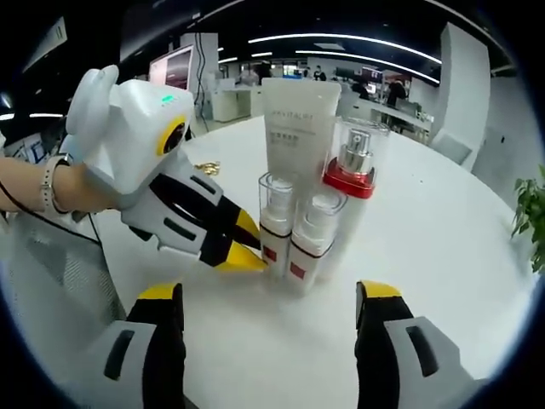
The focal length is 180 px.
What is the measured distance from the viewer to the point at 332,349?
0.124m

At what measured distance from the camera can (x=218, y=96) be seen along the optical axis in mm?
3061

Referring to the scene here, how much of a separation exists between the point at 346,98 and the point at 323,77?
11.025ft

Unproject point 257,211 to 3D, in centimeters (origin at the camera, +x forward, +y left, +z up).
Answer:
(27.9, 1.9, -1.0)

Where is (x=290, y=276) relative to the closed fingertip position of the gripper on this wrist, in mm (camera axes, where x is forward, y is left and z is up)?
(27, -8, -9)

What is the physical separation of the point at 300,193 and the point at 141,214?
11.0 cm

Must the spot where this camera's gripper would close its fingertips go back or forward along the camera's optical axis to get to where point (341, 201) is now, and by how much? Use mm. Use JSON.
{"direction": "back", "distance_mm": 22}

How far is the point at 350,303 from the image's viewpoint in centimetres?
16.2

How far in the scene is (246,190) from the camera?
0.324 meters

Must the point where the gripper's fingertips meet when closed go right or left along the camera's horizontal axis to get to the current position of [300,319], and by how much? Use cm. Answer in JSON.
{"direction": "right", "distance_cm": 1.9}

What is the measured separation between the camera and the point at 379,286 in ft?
0.259

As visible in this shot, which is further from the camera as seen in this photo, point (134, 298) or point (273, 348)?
point (134, 298)

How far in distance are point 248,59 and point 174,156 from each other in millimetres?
5819

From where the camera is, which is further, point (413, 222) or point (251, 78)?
point (251, 78)

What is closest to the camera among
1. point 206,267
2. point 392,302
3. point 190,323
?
point 392,302

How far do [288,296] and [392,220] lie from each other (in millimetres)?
223

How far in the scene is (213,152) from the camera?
46.7 centimetres

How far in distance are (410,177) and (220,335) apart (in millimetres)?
532

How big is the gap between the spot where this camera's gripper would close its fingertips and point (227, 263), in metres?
0.045

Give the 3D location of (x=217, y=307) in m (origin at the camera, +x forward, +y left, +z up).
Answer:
(0.163, 0.055, -0.108)

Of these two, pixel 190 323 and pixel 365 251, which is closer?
pixel 190 323

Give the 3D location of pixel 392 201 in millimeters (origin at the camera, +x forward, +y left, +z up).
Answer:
(298, -245, 7)

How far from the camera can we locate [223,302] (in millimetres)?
168

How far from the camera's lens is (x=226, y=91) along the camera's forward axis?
9.889ft

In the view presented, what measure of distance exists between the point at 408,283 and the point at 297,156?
0.709 ft

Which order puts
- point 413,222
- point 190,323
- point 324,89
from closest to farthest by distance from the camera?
point 324,89 → point 190,323 → point 413,222

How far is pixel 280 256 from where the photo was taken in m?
0.149
